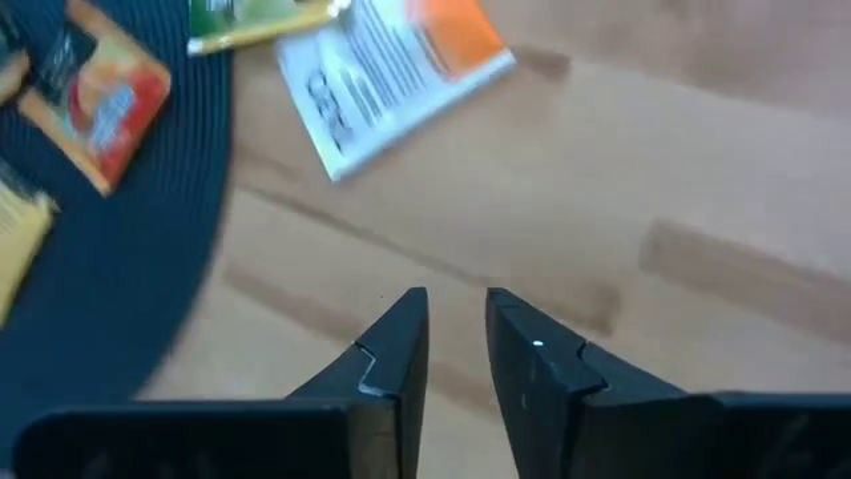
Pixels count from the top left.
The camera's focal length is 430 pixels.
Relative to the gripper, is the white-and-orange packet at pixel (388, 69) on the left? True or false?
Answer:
True.
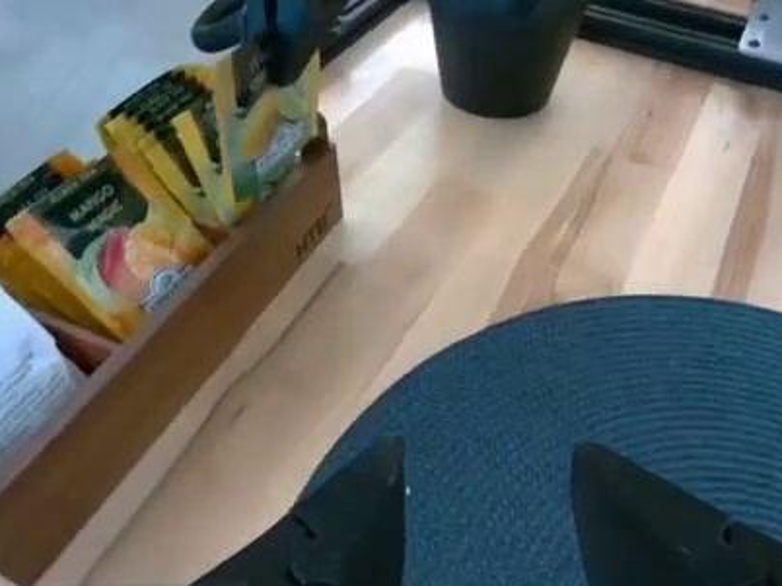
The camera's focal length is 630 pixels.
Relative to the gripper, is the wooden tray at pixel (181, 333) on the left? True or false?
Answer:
True.
